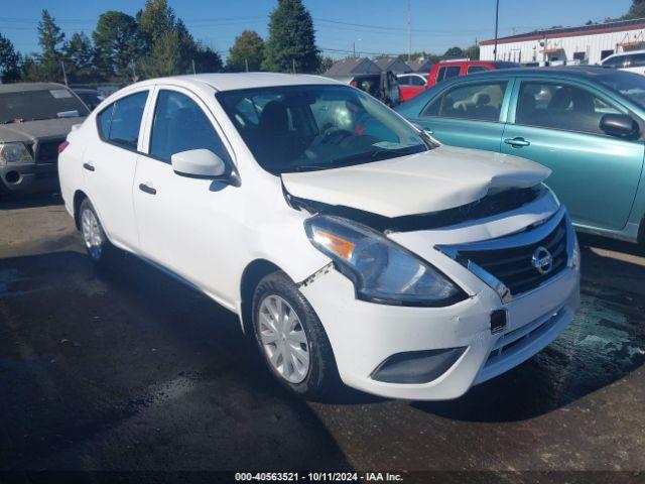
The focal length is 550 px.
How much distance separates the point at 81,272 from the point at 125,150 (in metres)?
1.55

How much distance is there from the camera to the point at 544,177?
10.2 feet

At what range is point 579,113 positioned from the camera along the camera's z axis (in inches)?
194

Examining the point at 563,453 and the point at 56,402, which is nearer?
the point at 563,453

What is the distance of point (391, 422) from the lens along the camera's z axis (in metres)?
2.79

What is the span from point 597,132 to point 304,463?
386cm

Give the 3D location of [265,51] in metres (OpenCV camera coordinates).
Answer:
(-7.34, -24.48, 70.75)

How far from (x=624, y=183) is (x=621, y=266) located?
74cm

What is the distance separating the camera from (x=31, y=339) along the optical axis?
153 inches

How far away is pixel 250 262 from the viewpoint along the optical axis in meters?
3.01

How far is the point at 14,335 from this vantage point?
3.96 meters

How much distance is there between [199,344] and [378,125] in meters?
1.98

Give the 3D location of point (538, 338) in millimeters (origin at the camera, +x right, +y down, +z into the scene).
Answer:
(1086, 484, 2758)

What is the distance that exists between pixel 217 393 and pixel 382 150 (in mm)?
1810

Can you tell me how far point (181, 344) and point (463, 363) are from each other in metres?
2.02

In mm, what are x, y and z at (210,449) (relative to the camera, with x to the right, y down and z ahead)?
(-541, 998, 2645)

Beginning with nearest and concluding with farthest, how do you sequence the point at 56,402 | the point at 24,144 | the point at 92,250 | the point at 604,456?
the point at 604,456, the point at 56,402, the point at 92,250, the point at 24,144

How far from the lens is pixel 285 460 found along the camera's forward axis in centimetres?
255

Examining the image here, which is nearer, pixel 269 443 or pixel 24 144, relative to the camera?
pixel 269 443

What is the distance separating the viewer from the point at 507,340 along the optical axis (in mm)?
2578

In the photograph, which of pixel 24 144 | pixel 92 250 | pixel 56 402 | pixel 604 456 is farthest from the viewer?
pixel 24 144

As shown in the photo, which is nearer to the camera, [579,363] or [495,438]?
[495,438]

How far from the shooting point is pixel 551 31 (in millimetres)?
48250
